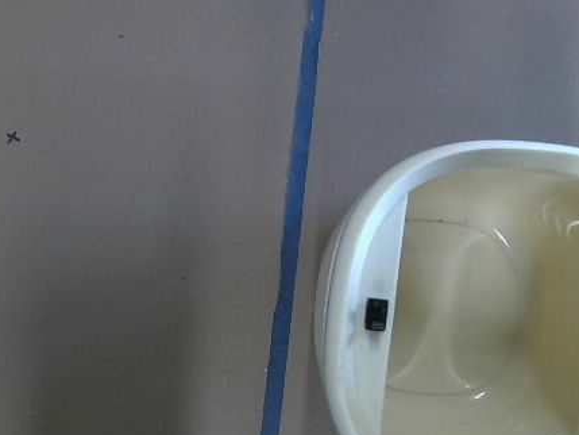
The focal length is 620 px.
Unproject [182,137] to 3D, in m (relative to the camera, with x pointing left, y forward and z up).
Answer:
(0.062, 0.360, 0.046)

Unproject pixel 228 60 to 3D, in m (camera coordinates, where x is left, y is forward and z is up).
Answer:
(0.035, 0.364, 0.090)

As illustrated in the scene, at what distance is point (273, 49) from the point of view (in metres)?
0.366

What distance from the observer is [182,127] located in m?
0.361

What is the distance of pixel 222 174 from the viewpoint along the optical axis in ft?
1.180

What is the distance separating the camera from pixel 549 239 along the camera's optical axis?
337 millimetres

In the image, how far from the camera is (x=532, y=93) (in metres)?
0.369

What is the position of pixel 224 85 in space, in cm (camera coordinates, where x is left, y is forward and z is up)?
(3.8, 36.3, 7.6)

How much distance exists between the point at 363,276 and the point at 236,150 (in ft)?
0.521

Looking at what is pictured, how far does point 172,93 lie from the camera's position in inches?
14.24

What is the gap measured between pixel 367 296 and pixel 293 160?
0.497ft

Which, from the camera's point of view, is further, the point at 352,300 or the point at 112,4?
the point at 112,4

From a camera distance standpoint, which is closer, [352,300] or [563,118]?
[352,300]

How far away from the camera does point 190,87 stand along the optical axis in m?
0.362

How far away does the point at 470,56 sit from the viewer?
369mm

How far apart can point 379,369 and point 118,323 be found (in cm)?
18.2

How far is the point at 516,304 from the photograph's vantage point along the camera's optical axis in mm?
355

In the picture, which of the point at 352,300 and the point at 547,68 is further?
the point at 547,68

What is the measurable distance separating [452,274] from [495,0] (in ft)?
0.518

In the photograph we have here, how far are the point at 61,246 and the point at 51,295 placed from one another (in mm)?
29

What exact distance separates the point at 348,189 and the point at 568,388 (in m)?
0.151
